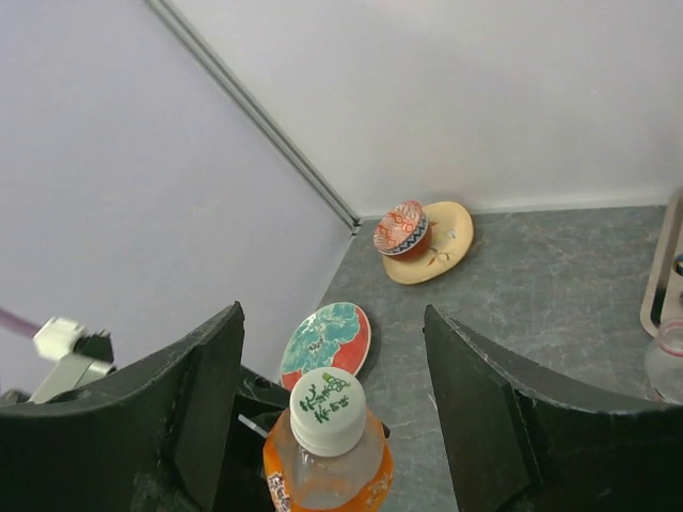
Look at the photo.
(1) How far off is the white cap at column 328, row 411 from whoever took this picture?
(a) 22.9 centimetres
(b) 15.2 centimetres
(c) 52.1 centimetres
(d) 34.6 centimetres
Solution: (b)
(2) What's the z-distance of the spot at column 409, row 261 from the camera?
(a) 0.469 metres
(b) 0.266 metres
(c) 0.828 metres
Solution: (c)
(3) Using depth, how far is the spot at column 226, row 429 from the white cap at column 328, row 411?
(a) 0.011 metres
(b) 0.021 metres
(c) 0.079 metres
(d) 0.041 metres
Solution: (d)
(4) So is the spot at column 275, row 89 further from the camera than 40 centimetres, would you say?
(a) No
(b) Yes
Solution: (b)
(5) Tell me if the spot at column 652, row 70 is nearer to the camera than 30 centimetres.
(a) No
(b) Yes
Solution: (a)
